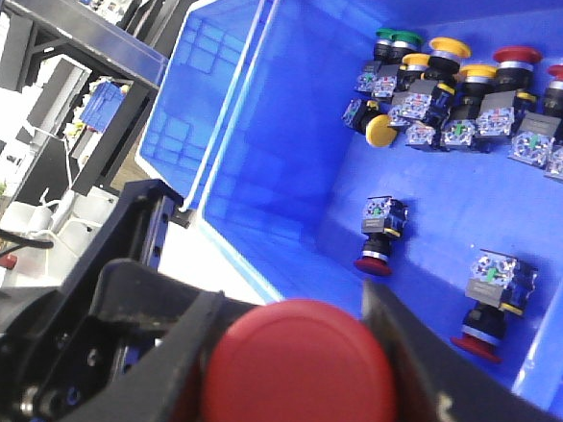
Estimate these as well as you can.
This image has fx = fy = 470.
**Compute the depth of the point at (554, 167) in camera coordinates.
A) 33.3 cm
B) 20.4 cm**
A) 33.3 cm

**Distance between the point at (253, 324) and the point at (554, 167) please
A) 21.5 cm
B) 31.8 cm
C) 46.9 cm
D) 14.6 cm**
B) 31.8 cm

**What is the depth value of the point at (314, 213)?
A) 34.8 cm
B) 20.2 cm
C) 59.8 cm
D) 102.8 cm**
C) 59.8 cm

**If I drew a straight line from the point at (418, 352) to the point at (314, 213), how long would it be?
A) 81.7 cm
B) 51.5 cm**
B) 51.5 cm

